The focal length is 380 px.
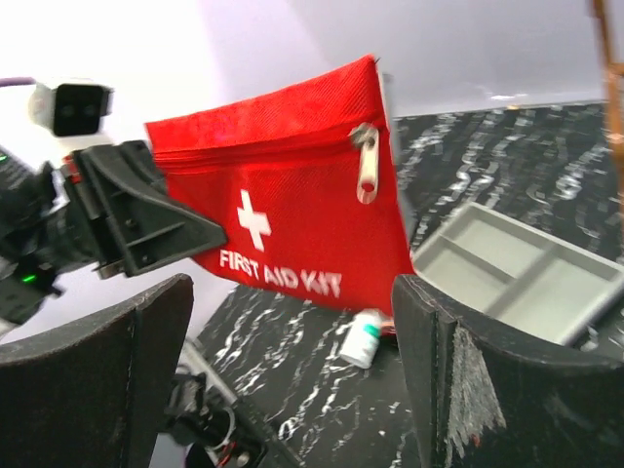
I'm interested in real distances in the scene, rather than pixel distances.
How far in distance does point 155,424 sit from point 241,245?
0.144m

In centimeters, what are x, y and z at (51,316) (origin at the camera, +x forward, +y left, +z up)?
(71.2, 49.1, -14.8)

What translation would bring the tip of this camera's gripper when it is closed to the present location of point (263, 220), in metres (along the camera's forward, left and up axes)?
(0.068, 0.020, 0.026)

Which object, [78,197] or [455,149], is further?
[455,149]

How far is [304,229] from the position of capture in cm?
20.2

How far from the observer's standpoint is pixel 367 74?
0.152 meters

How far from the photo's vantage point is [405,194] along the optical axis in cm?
73.7

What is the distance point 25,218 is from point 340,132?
0.277 meters

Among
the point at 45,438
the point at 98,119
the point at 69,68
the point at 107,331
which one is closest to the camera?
the point at 45,438

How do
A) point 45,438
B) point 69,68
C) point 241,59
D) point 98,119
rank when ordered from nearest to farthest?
point 45,438
point 98,119
point 69,68
point 241,59

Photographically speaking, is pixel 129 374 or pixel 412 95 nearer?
pixel 129 374

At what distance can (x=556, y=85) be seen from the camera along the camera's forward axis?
0.657 meters

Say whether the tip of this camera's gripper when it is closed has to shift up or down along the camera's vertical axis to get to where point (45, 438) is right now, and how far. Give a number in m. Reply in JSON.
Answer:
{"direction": "down", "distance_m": 0.018}

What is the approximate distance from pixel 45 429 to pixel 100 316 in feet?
0.119

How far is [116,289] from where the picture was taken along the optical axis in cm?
77.3

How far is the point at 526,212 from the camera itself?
553mm

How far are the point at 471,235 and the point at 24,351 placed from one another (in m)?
0.589

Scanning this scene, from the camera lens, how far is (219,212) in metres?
0.253

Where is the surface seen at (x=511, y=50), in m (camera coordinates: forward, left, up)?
(0.662, -0.347, 0.327)

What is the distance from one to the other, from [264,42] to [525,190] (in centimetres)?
63.5

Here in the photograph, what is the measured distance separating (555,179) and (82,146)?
1.953 feet

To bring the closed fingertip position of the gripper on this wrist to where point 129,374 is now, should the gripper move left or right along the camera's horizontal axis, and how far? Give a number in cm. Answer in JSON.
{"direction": "left", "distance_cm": 3.8}

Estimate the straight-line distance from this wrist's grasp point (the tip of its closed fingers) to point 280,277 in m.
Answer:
0.083

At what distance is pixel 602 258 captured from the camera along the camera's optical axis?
16.57 inches

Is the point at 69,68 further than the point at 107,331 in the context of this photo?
Yes

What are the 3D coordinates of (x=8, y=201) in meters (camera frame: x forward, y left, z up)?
(0.291, 0.234, 0.028)

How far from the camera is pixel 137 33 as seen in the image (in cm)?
71.2
